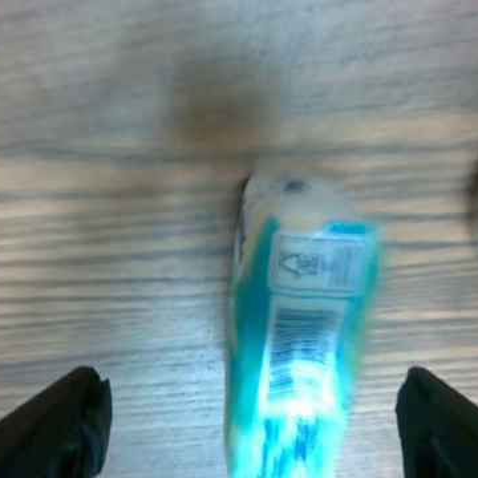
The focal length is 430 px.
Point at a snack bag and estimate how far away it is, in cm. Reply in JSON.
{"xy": [307, 244], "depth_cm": 8.6}
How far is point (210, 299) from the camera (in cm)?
14.8
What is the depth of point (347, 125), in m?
0.13
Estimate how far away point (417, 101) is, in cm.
13.0
